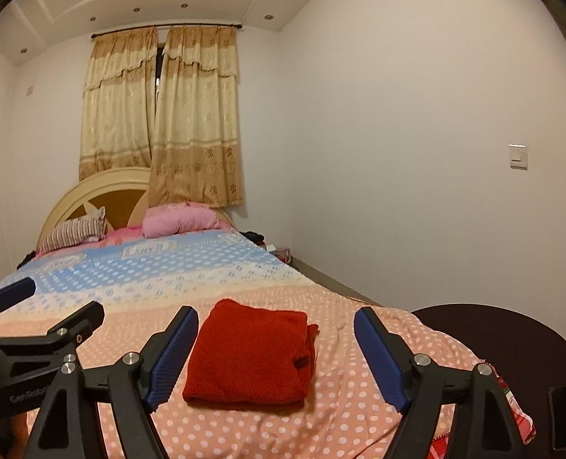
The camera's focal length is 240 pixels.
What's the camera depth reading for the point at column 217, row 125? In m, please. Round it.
2.0 m.
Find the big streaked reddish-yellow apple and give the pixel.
Can't see any big streaked reddish-yellow apple.
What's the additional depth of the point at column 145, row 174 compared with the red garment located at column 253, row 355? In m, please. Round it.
1.4 m.
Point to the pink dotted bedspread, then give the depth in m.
column 233, row 437, 0.2 m
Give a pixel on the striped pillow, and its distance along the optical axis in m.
column 73, row 232, 1.3 m
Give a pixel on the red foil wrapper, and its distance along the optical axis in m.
Red foil wrapper not visible.
